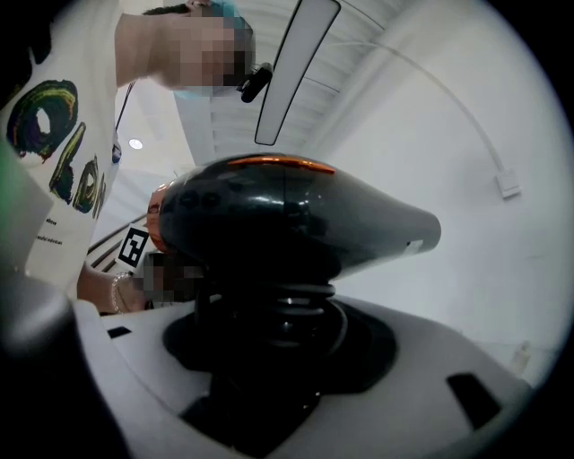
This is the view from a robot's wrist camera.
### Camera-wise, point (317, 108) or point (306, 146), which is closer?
point (317, 108)

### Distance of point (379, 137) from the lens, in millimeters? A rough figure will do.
714 millimetres

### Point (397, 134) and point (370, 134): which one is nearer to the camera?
point (397, 134)

